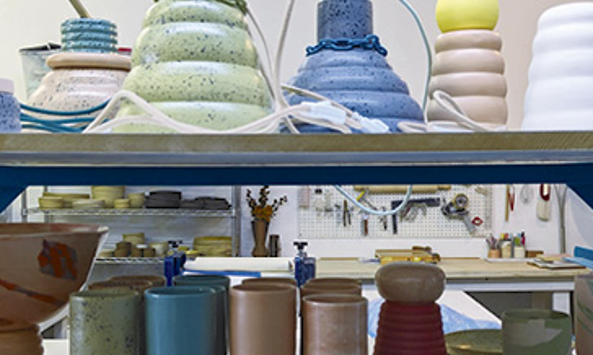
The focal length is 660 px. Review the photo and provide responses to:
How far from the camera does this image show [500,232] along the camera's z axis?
4260 mm

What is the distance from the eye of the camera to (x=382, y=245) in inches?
166

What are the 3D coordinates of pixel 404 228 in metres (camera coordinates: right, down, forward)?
(0.69, 0.33, 4.23)

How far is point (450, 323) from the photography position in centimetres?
187

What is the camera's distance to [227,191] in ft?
13.7

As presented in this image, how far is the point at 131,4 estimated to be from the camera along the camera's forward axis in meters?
4.37

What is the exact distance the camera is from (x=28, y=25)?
14.3 feet

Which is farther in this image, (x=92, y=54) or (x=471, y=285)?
(x=471, y=285)

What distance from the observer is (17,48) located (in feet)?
14.4

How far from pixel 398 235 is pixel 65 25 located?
3.33 m

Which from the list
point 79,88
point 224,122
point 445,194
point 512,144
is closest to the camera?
point 512,144

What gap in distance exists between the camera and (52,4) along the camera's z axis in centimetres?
435

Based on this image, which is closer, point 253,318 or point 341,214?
point 253,318

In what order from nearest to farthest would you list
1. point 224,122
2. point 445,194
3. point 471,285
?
point 224,122 → point 471,285 → point 445,194

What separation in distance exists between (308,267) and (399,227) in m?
2.79

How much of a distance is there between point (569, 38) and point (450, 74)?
183mm

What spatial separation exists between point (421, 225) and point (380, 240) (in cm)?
28

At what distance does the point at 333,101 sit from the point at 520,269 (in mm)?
3051

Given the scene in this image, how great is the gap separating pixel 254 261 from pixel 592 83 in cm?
190

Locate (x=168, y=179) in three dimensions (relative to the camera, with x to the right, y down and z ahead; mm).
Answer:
(-204, 4, 1064)

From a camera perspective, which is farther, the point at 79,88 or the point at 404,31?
the point at 404,31

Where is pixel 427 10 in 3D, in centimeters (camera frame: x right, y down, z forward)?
(87, -110, 439)

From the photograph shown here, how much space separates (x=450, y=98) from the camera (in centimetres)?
91
